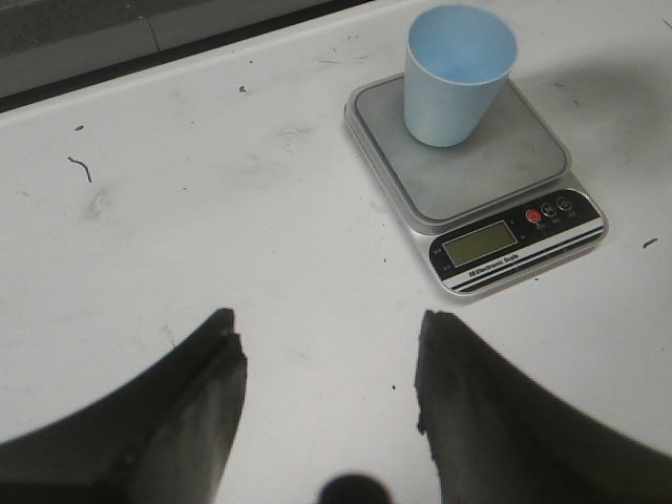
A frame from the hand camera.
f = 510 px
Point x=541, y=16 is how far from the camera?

It's 0.54 meters away.

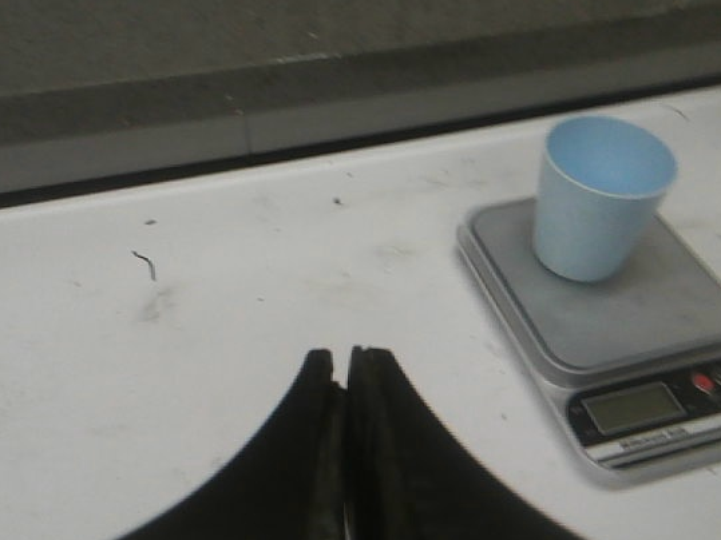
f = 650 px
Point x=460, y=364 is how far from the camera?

It's 0.43 meters away.

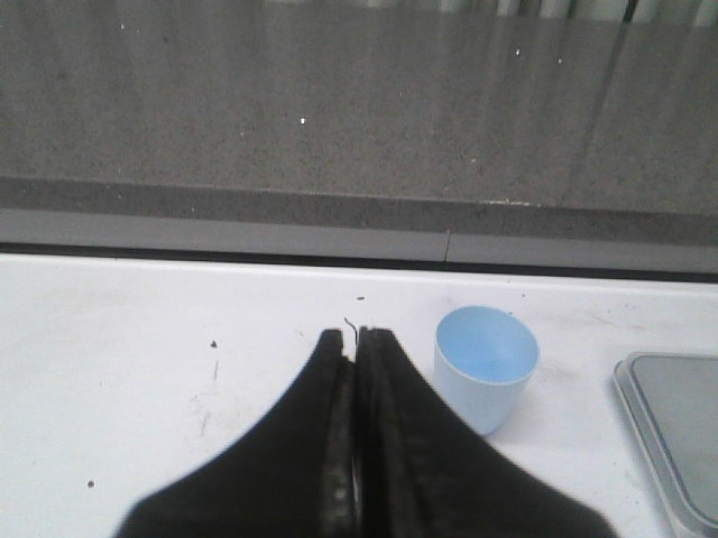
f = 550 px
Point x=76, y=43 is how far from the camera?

It's 0.79 meters away.

